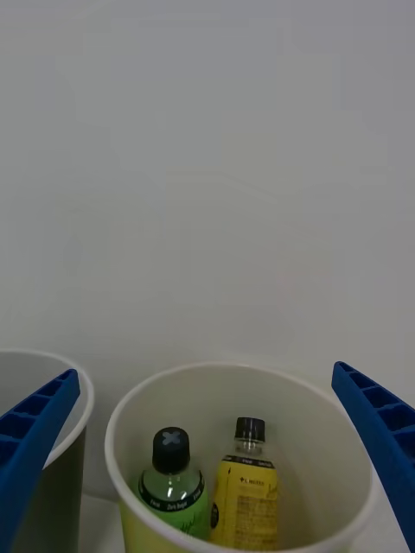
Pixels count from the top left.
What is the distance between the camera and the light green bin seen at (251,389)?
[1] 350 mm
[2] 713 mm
1

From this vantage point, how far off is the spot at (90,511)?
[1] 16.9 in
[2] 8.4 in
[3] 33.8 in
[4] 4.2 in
1

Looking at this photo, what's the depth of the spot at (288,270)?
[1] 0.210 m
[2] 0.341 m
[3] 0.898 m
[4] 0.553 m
2

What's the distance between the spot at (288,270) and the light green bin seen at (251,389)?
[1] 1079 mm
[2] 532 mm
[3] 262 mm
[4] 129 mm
4

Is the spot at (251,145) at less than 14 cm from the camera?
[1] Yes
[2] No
2

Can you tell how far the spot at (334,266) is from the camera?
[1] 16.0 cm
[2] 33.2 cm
2

